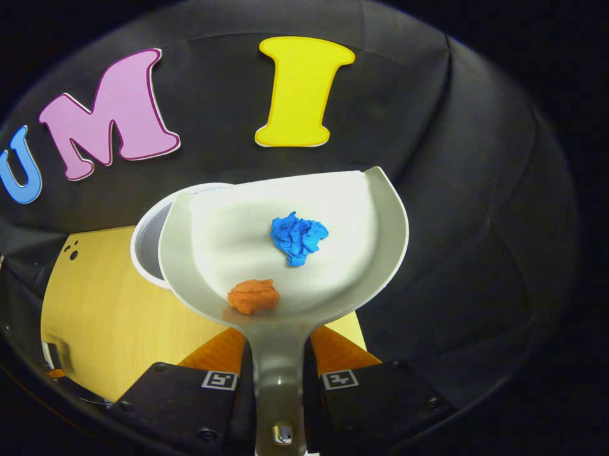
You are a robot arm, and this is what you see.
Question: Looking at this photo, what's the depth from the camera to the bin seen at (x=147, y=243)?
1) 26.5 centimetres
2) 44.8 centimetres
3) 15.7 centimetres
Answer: 1)

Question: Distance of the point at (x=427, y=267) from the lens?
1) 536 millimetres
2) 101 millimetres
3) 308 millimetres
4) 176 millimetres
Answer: 1)

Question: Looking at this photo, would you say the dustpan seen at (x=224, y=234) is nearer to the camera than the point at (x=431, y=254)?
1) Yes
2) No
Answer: 1)

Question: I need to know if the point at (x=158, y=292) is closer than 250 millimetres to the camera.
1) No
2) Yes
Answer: 1)

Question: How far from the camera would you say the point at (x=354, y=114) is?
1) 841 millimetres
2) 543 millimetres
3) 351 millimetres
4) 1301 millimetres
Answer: 3)

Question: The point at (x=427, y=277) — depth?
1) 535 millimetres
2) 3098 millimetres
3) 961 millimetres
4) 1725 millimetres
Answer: 1)

